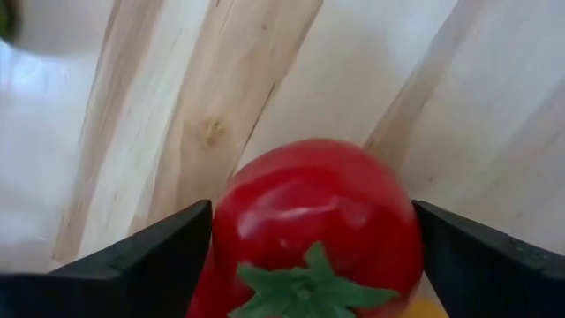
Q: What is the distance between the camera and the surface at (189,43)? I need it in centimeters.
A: 12.7 centimeters
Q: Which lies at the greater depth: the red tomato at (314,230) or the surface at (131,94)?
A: The surface at (131,94)
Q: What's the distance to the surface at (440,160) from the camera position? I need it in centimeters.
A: 11.9 centimeters
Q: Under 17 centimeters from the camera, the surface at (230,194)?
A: Yep
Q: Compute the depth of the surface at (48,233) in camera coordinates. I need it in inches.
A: 7.2 inches
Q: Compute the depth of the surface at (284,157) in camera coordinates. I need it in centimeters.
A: 9.3 centimeters
